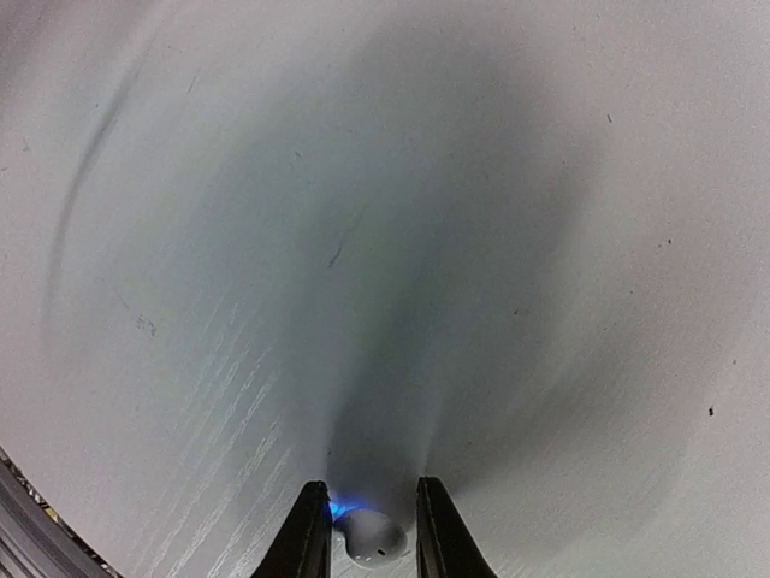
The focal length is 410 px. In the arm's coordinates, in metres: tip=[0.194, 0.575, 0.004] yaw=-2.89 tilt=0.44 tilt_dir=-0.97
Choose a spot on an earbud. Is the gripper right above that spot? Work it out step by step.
Earbud: pixel (375, 541)
Spot straight below the gripper: (377, 491)
Error right in the image ≈ 0.000 m
Error up in the image ≈ -0.013 m
Image right, in the arm's axes = (cos(yaw), sin(yaw)) = (cos(-2.89), sin(-2.89)) = (-0.969, -0.249)
Image up, in the arm's axes = (-sin(yaw), cos(yaw)) = (0.249, -0.969)
Move = error right · image right + error up · image up = 0.000 · (-0.969, -0.249) + (-0.013) · (0.249, -0.969) = (-0.003, 0.013) m
Target = tip + move = (0.194, 0.575) + (-0.003, 0.013) = (0.191, 0.588) m
Distance to move = √((-0.003)² + 0.013²) = 0.013 m
Lined up (within 0.02 m)? 0.013 < 0.02, so yes
